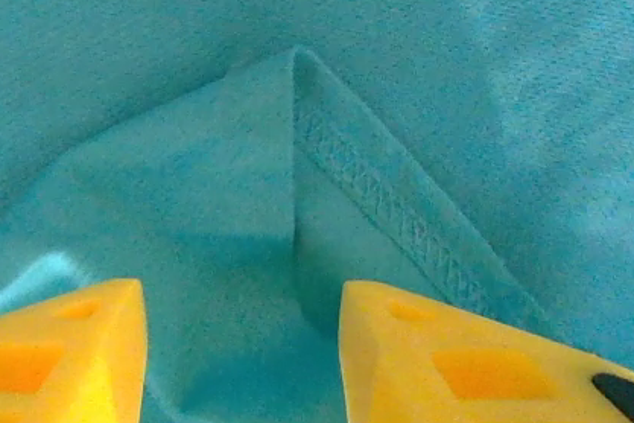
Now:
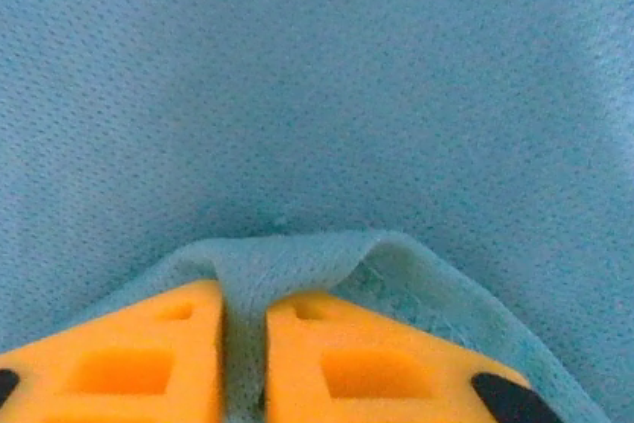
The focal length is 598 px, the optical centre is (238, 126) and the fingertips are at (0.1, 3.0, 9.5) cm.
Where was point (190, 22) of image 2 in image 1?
out of view
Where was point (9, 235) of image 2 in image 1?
[6, 101]
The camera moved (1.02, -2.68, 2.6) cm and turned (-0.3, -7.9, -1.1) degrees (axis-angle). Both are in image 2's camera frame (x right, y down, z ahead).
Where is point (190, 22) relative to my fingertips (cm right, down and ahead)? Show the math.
Same point in image 1: out of view, so can't triangulate
Estimated depth ≈ 9.4 cm
Right of the camera = (x - centre x) × depth / focal length = (190 - 238) × 9.4 / 598 = -0.8 cm
Down from the camera = (y - centre y) × depth / focal length = (22 - 126) × 9.4 / 598 = -1.6 cm
From the fingertips = (right, down, depth) - fingertips = (-0.8, -1.6, 9.4) - (0.1, 3.0, 9.5) = (-0.9, -4.6, -0.1) cm
Between the fingers? no
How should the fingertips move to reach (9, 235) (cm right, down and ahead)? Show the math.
Same point in image 1: (6, 101)
Lens distortion: small
With the camera's turn undone = (6, 101) rotated by (0.3, 7.9, 1.1) degrees = (97, 95)
Parallax in y = 95 - 235 = -140 px
Pixels from centre = 95 - 126 = -31 px
Depth = (focal length × move down - pixels from centre × move ahead) / parallax = (598 × (-2.68) - (-31) × 2.6) / (-140) = (-1602.64 - (-80.6)) / (-140) = -1522.04 / (-140) = 10.9 cm
Right of the camera = (x - centre x) × depth / focal length = (9 - 238) × 10.9 / 598 = -4.2 cm
Down from the camera = (y - centre y) × depth / focal length = (235 - 126) × 10.9 / 598 = 2.0 cm
From the fingertips = (right, down, depth) - fingertips = (-4.2, 2.0, 10.9) - (0.1, 3.0, 9.5) = (-4.3, -1.0, 1.4) cm
Between the fingers? no
